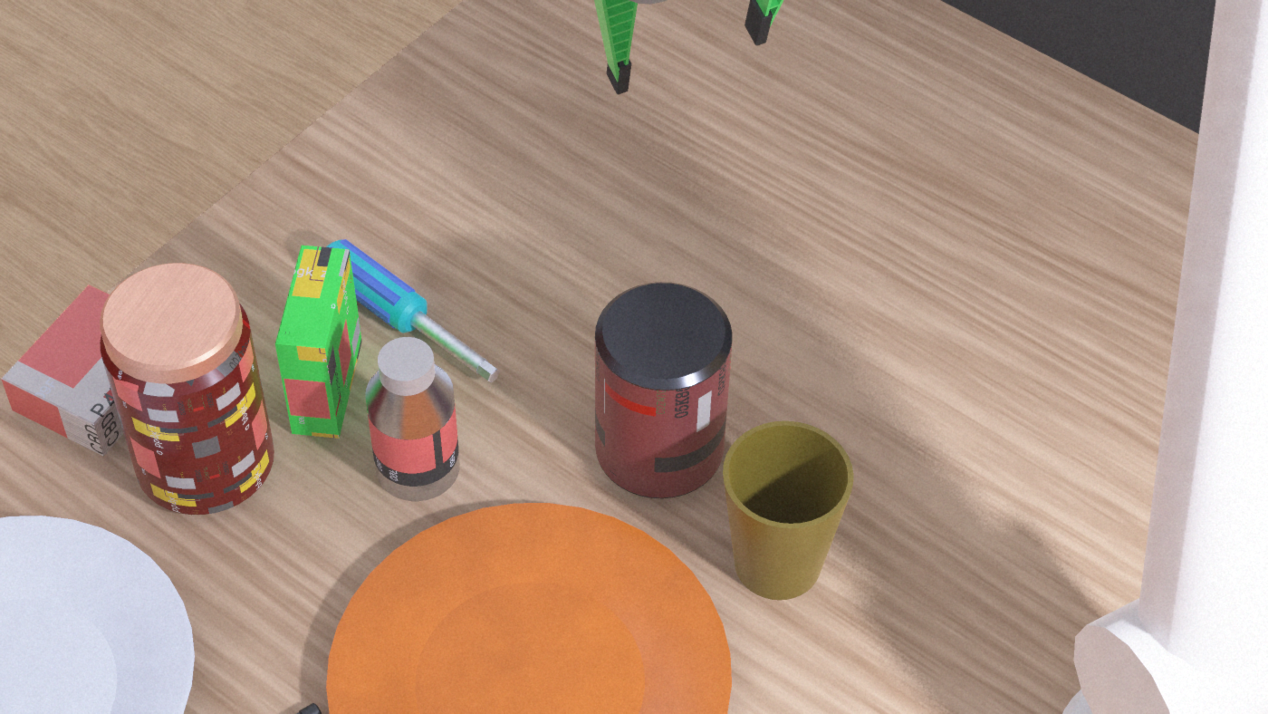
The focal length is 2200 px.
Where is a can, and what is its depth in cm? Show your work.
Location: (661, 389)
Edges: (663, 282), (663, 497)
Apparent size = 497 - 282 = 215 px
Actual size ≈ 12.5 cm
Distance from the camera = focal length × actual size / apparent size = 2200 × 12.5 / 215 = 127.9 cm
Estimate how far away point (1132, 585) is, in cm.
121.7
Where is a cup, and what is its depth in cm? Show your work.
Location: (788, 492)
Edges: (745, 585), (807, 424)
Apparent size = √((807 - 745)² + (585 - 424)²) = 173 px
Actual size ≈ 9.7 cm
Distance from the camera = focal length × actual size / apparent size = 2200 × 9.7 / 173 = 123.4 cm
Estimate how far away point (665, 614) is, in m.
1.189
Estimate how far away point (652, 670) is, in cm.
117.4
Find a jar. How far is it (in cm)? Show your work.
Location: (187, 388)
Edges: (117, 409), (257, 368)
Apparent size = √((257 - 117)² + (409 - 368)²) = 146 px
Actual size ≈ 7.6 cm
Distance from the camera = focal length × actual size / apparent size = 2200 × 7.6 / 146 = 114.5 cm
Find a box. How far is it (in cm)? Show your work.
Location: (319, 341)
Edges: (297, 433), (340, 248)
Apparent size = √((340 - 297)² + (433 - 248)²) = 190 px
Actual size ≈ 11.1 cm
Distance from the camera = focal length × actual size / apparent size = 2200 × 11.1 / 190 = 128.5 cm
